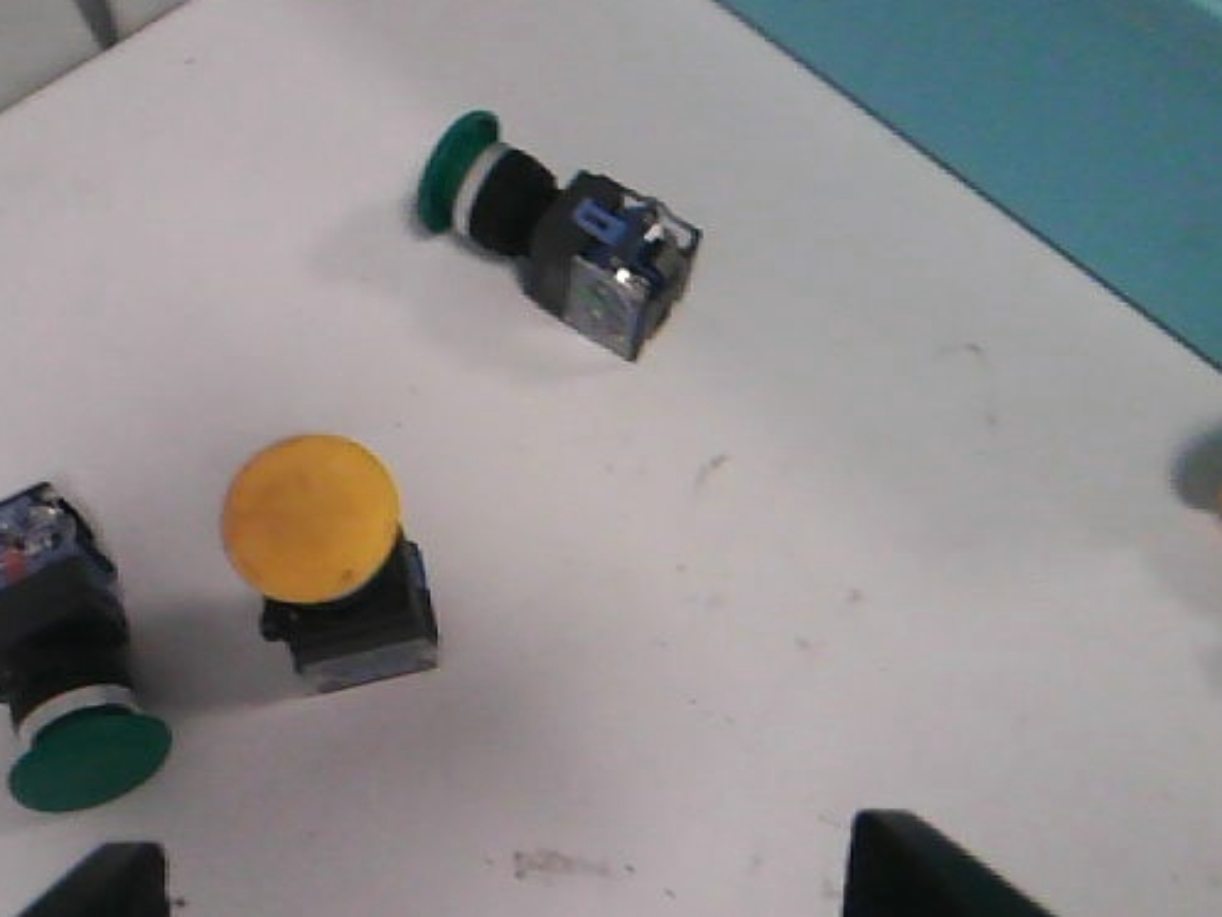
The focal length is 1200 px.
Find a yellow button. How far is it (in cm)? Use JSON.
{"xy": [311, 512], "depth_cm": 23.6}
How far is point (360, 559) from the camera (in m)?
0.24
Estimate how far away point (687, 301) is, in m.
0.37
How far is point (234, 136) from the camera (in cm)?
40.0
